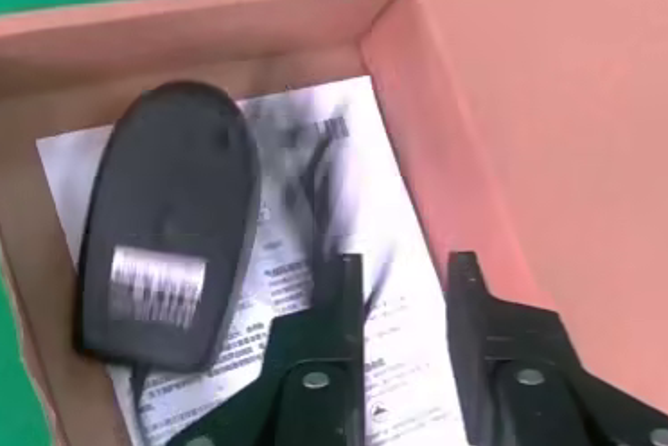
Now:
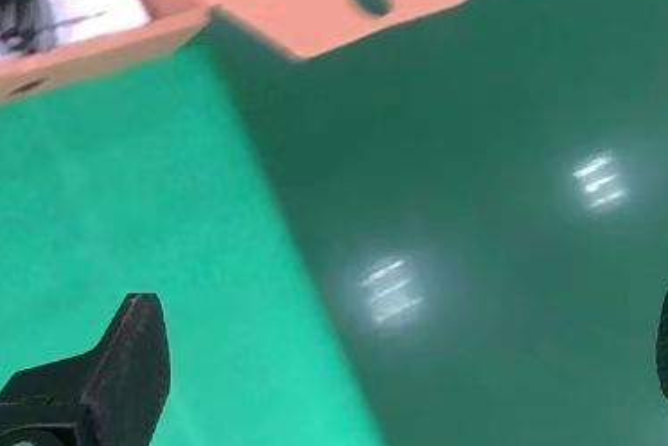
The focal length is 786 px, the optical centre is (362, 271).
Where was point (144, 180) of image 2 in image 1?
out of view
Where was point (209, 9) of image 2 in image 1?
out of view
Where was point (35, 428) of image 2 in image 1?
on the gripper
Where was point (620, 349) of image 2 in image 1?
out of view
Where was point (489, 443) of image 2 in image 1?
out of view
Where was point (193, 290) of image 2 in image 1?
out of view
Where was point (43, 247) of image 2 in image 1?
out of view
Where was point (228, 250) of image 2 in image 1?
out of view
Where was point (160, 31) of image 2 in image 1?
out of view
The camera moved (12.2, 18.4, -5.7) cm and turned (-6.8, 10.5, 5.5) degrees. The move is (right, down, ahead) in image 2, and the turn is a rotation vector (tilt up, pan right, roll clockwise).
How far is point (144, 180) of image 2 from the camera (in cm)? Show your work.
Match in image 1: out of view, so can't triangulate
Estimated depth ≈ 40.1 cm
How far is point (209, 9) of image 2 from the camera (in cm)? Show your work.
Match in image 1: out of view, so can't triangulate
Estimated depth ≈ 37.5 cm
